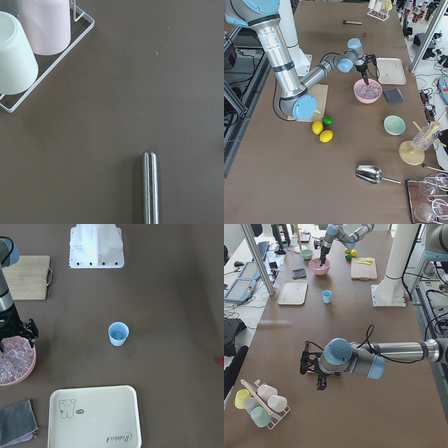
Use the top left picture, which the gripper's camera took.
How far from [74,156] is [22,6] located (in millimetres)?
228

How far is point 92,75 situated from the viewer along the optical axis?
482 mm

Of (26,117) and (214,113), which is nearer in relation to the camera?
(26,117)

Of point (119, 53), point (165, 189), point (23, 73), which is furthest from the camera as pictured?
point (119, 53)

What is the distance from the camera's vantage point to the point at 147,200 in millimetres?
417

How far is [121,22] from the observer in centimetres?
53.1

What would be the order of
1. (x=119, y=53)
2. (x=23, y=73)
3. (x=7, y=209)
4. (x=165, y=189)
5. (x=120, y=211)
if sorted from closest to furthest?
(x=23, y=73) → (x=7, y=209) → (x=120, y=211) → (x=165, y=189) → (x=119, y=53)

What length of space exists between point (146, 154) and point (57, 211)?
0.164 m

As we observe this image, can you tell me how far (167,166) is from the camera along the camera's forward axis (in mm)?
460

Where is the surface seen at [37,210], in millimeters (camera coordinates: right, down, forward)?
(-111, 147, 392)

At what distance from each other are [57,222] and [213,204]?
25.5 centimetres

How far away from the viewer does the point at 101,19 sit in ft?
1.715

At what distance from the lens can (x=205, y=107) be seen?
20.16 inches

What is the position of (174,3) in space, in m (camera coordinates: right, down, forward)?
(0.125, -0.218, 0.573)

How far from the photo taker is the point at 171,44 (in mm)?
539

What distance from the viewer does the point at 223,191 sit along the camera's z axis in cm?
46.8

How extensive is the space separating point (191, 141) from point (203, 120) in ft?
0.161

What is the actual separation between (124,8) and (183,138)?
0.273 meters

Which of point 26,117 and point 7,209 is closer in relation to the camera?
point 7,209

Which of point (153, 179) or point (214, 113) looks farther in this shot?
point (214, 113)

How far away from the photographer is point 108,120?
1.519 feet

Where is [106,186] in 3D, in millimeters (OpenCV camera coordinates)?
(-8, 117, 427)

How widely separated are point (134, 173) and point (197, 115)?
160mm
